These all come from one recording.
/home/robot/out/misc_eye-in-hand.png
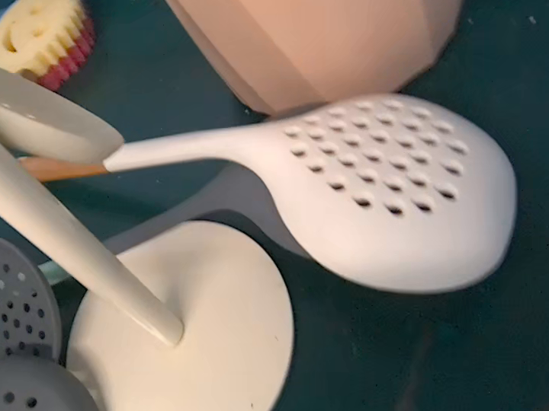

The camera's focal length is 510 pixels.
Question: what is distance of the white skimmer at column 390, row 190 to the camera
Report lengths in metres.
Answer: 0.247 metres

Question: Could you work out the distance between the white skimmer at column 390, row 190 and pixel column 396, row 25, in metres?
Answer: 0.083 metres

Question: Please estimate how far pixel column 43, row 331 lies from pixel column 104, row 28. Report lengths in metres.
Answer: 0.309 metres

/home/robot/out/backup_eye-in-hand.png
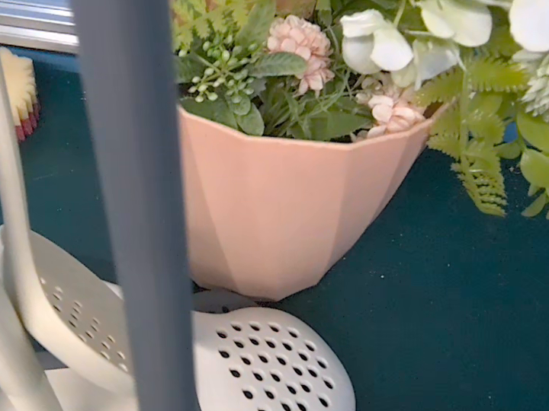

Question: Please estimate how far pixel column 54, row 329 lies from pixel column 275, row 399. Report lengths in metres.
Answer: 0.157 metres

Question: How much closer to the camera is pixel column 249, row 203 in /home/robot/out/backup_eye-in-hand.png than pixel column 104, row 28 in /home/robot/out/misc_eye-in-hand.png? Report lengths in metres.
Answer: 0.201 metres

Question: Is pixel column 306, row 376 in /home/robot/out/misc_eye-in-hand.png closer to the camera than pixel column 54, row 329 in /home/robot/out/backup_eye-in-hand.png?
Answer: no

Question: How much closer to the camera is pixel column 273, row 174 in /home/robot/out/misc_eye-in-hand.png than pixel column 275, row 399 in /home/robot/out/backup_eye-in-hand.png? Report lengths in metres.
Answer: 0.044 metres

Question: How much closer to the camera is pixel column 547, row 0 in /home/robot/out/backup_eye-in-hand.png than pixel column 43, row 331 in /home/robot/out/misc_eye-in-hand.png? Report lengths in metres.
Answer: 0.093 metres

